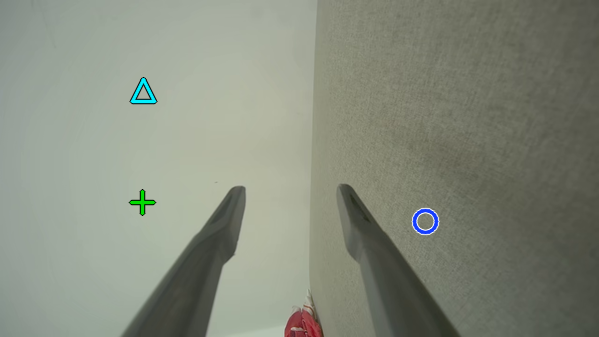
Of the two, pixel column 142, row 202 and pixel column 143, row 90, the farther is pixel column 142, row 202.
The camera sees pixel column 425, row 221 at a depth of 0.150 metres.
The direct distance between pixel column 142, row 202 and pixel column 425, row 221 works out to 0.780 metres.
